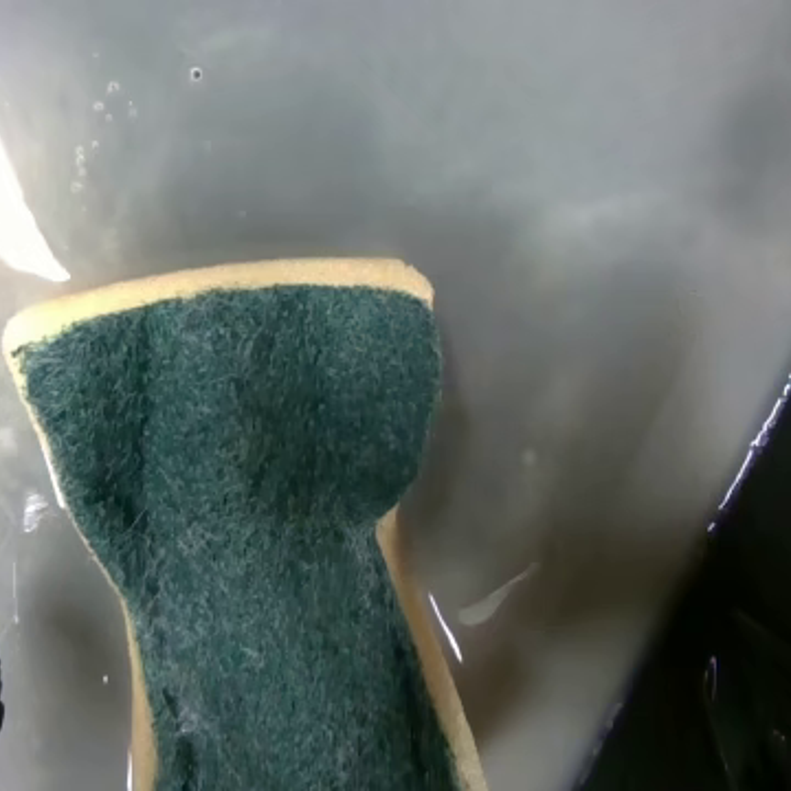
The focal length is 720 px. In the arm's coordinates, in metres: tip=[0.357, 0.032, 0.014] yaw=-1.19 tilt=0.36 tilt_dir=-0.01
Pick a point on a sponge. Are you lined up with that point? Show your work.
Sponge: pixel (227, 383)
Spot straight below the gripper: (345, 647)
Error right in the image ≈ -0.015 m
Error up in the image ≈ 0.036 m
Image right, in the arm's axes = (cos(yaw), sin(yaw)) = (cos(-1.19), sin(-1.19)) = (0.372, -0.928)
Image up, in the arm's axes = (-sin(yaw), cos(yaw)) = (0.928, 0.372)
Move = error right * image right + error up * image up = -0.015 * (0.372, -0.928) + 0.036 * (0.928, 0.372) = (0.028, 0.027) m
New position = tip + move = (0.357, 0.032) + (0.028, 0.027) = (0.385, 0.059) m
Length of the move = sqrt(0.028^2 + 0.027^2) = 0.039 m
Lined up (within 0.02 m)? 0.039 >= 0.02, so no
